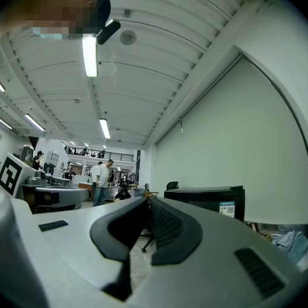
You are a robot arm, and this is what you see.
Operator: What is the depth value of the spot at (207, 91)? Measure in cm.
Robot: 127.8 cm
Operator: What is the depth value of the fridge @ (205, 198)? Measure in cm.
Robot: 35.7 cm
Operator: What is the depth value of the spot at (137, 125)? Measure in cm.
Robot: 300.3 cm
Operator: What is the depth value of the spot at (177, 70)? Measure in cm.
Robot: 127.9 cm
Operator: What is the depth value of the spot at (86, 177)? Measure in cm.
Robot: 357.1 cm
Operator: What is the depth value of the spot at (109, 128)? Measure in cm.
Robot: 311.4 cm
